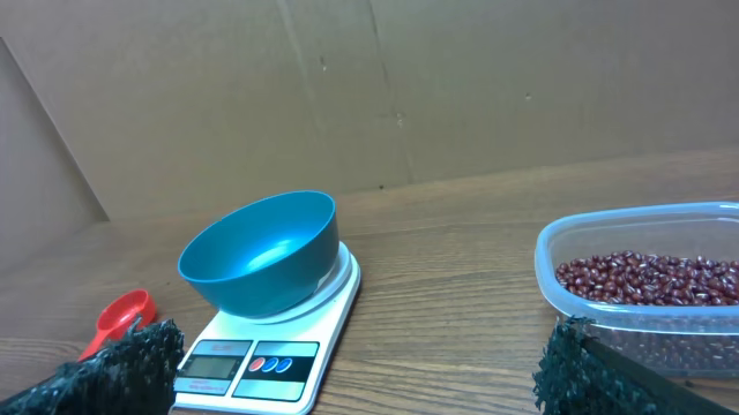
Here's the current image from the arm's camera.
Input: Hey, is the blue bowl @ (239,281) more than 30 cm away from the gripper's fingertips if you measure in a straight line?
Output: no
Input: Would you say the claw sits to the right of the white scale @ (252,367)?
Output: yes
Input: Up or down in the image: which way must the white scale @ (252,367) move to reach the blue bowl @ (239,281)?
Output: up
